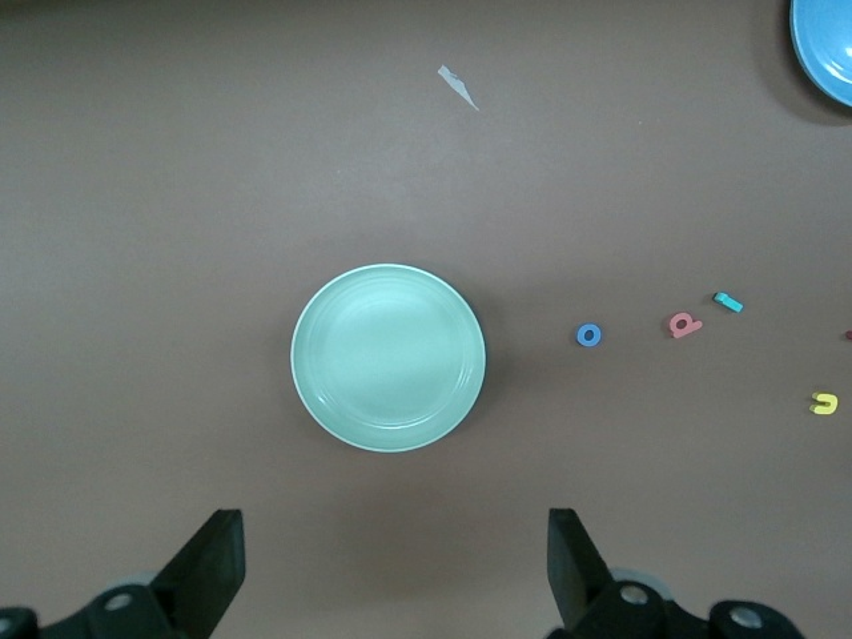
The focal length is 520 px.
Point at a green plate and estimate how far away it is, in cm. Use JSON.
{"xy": [389, 345], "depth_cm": 54.3}
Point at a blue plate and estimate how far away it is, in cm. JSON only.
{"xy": [820, 23], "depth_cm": 48.7}
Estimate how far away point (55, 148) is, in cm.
50.8
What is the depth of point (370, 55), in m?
0.497
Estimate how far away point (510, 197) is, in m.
0.523
